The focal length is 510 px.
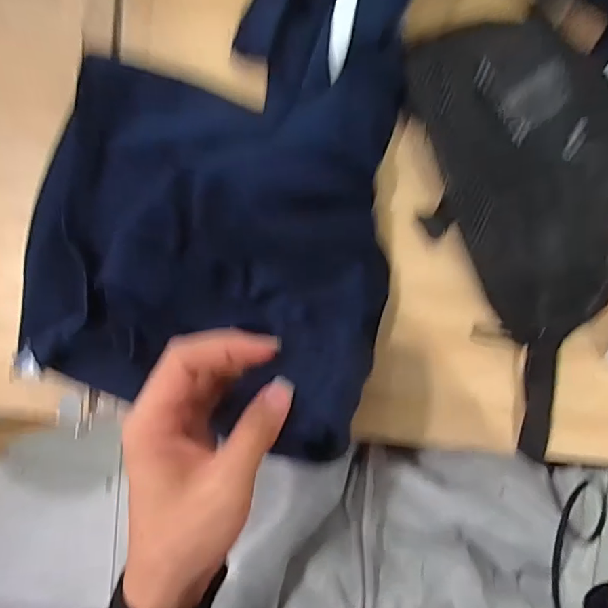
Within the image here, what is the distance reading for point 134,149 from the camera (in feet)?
1.47

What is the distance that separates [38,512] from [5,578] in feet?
0.69

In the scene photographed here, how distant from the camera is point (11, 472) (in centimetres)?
137.2

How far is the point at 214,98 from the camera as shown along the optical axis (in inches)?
18.48

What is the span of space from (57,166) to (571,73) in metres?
0.42

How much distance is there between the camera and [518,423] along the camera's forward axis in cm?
44.3

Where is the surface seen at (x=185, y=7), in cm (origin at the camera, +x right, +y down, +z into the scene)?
(-10.5, -25.6, 47.9)

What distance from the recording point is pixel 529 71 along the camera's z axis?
41.5 centimetres

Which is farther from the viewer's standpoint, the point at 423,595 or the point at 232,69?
the point at 232,69

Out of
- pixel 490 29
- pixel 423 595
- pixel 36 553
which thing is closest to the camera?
pixel 423 595

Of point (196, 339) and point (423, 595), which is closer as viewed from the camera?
point (196, 339)

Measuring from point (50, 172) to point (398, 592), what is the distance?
464mm

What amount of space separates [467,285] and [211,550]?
30.8cm

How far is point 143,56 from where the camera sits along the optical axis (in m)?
0.47

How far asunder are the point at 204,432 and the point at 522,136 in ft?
1.04

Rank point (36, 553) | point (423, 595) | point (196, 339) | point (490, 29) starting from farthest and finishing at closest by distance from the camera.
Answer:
point (36, 553)
point (490, 29)
point (423, 595)
point (196, 339)

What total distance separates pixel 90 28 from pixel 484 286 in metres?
0.41

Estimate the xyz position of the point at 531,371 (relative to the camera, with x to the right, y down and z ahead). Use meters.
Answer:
(0.192, 0.059, 0.432)

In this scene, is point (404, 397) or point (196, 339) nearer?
point (196, 339)

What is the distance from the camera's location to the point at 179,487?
255 mm

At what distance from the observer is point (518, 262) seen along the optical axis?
400 mm

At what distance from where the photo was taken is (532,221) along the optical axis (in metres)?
0.39

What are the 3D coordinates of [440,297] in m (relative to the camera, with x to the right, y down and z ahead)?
(0.119, -0.002, 0.452)
